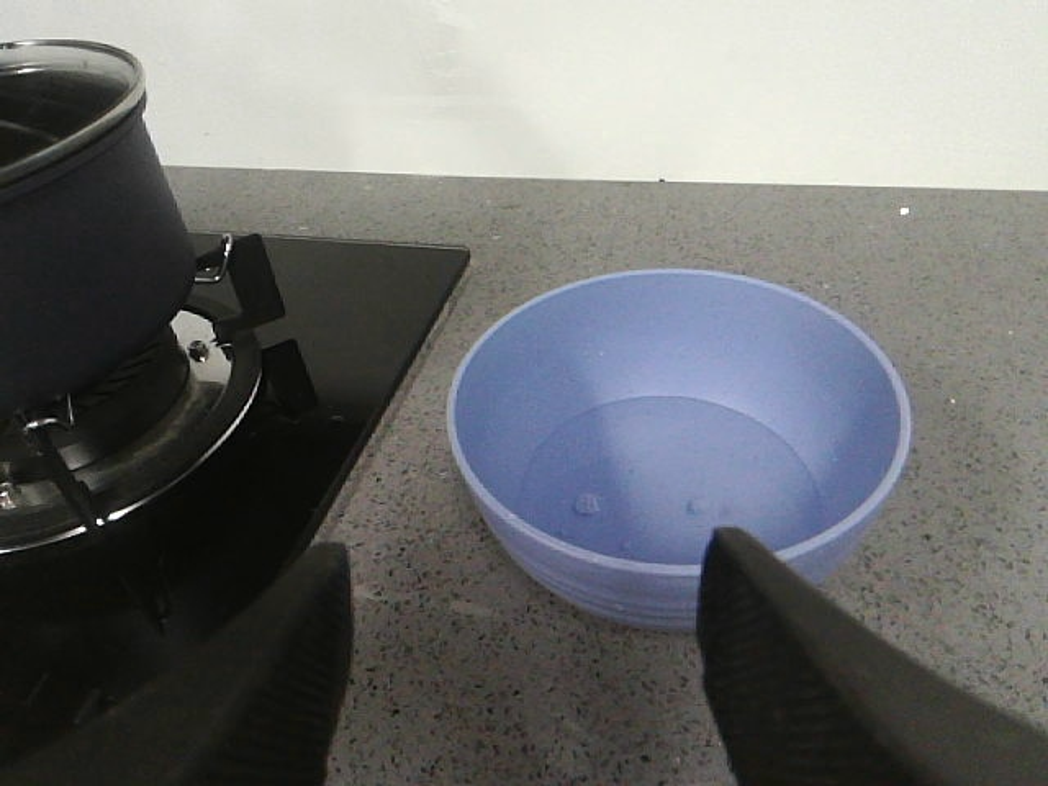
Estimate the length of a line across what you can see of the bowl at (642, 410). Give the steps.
Actual span ≈ 14.4 cm
Edge pixels: (482, 513), (888, 359)
Span in the image = √((888 − 482)² + (513 − 359)²) = 434 px
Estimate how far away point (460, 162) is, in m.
0.562
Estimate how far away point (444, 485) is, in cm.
34.1
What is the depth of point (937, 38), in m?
0.442
